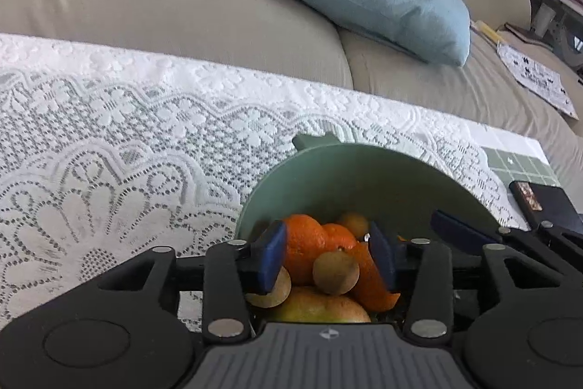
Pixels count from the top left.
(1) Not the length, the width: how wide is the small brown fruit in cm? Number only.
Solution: 2.5
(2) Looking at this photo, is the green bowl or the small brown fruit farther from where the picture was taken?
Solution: green bowl
